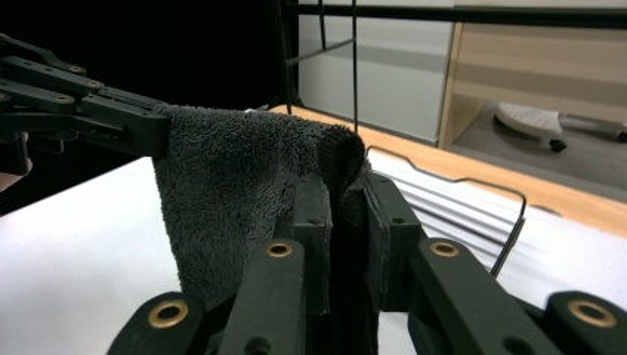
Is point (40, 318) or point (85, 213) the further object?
point (85, 213)

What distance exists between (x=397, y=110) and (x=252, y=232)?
1.593m

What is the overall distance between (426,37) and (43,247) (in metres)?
1.442

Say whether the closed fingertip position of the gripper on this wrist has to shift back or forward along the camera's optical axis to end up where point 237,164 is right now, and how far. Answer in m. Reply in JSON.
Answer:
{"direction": "forward", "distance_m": 0.031}

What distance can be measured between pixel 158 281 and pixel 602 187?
166.5cm

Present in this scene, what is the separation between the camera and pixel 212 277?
0.535 feet

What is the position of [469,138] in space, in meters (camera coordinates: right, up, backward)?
(0.841, 0.209, -1.719)

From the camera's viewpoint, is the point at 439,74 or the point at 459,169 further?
the point at 439,74

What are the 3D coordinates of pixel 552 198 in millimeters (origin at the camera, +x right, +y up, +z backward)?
(311, -28, -414)

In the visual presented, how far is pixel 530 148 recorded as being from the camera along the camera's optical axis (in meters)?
1.581

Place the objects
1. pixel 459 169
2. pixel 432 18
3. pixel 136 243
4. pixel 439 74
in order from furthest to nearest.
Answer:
1. pixel 439 74
2. pixel 432 18
3. pixel 459 169
4. pixel 136 243

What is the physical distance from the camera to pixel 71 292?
0.332 m

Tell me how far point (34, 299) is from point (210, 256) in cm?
29.8

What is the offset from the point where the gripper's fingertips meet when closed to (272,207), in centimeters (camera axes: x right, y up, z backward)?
(-2.4, -0.5, -1.3)

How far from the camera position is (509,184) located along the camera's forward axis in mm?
447

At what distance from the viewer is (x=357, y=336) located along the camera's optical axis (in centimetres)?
9.2

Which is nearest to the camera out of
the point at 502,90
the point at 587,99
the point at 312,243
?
the point at 312,243

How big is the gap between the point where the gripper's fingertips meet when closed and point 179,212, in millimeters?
100

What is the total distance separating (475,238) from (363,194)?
0.304m

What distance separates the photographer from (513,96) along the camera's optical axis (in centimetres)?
128.4

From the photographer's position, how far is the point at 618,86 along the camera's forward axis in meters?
1.056

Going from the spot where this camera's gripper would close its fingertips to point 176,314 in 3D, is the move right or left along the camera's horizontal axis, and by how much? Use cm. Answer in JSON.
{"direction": "left", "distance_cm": 3.3}

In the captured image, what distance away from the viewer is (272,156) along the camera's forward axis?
125 millimetres

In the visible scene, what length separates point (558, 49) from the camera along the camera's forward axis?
111.8 centimetres

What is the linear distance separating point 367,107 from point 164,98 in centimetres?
99.4

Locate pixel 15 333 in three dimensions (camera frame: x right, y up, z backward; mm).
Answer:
(-276, -145, -298)

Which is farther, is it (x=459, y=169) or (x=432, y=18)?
(x=432, y=18)
